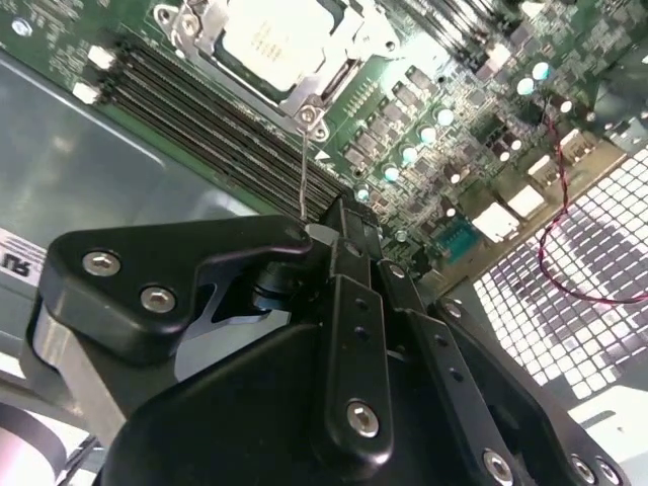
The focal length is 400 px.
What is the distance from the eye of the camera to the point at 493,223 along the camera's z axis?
0.728 ft

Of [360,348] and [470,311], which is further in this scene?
[470,311]

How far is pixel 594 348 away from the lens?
0.158 metres

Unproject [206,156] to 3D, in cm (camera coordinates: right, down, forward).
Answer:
(-6.7, -4.8, 22.9)

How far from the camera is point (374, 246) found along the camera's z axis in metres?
0.141

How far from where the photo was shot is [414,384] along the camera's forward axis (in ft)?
0.285

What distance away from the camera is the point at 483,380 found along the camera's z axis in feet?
0.336

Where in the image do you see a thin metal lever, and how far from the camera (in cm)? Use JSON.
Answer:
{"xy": [304, 170], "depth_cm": 22.9}

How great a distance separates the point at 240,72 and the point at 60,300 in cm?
16.6

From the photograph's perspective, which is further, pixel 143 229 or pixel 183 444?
pixel 143 229

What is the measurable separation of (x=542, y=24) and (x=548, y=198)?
0.088 metres

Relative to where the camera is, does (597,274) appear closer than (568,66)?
Yes

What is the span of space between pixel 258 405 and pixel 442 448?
33 millimetres

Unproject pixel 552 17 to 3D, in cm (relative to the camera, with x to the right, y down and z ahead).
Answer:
(11.2, -10.8, 19.2)

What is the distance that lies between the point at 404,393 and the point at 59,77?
0.756ft

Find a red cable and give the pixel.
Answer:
[565,198]

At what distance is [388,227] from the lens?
0.849ft

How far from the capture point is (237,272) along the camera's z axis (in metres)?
0.100

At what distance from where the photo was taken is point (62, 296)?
0.223 ft
